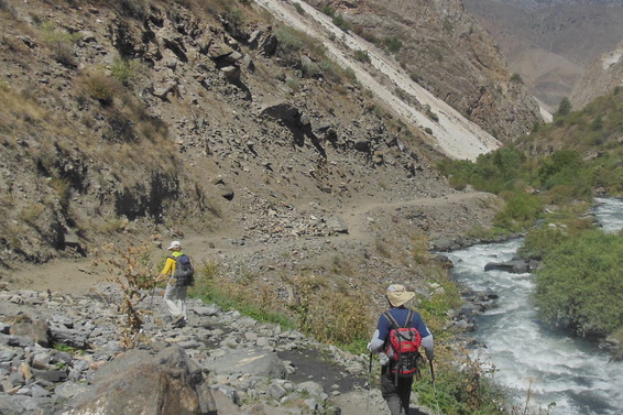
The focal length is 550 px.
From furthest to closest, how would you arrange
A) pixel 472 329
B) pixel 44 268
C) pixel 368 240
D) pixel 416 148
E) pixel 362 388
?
pixel 416 148 → pixel 368 240 → pixel 472 329 → pixel 44 268 → pixel 362 388

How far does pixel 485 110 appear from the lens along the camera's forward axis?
66.3 m

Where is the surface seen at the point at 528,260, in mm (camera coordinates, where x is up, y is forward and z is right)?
(-1981, 19679, 8171)

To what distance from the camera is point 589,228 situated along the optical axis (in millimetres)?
22171

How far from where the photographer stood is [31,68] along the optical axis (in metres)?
13.8

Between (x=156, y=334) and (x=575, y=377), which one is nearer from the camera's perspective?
(x=156, y=334)

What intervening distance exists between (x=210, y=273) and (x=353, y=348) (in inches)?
153

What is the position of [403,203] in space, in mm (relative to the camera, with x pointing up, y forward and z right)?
(202, 25306, 4355)

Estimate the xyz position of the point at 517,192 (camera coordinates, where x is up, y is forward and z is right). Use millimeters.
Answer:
(1004, 34161, 13400)

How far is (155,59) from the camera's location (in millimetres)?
19029

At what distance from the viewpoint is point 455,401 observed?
266 inches

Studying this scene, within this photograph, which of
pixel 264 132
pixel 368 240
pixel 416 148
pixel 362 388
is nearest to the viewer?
pixel 362 388

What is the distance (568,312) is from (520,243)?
1155 centimetres

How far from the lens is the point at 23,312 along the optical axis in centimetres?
692

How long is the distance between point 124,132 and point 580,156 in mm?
41506

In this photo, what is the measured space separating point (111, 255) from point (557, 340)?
32.9ft

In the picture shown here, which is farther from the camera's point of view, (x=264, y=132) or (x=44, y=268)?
(x=264, y=132)

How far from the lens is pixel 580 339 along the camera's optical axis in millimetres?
12205

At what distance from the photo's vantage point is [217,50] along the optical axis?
71.4 feet

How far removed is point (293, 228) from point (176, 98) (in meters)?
5.84

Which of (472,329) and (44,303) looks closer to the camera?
(44,303)

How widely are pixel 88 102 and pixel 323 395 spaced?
11181mm

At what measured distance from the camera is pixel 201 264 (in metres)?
12.3
